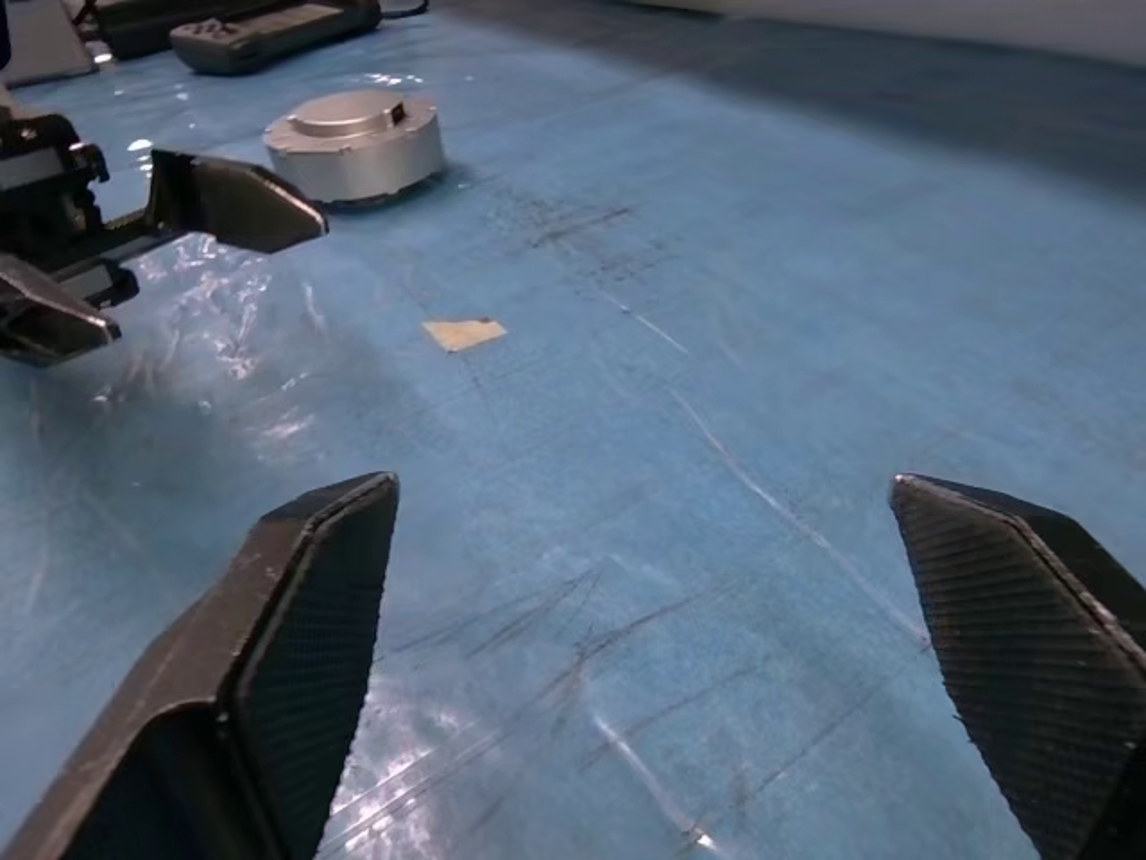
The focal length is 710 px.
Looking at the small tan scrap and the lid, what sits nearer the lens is the small tan scrap.
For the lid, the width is 0.089 m.
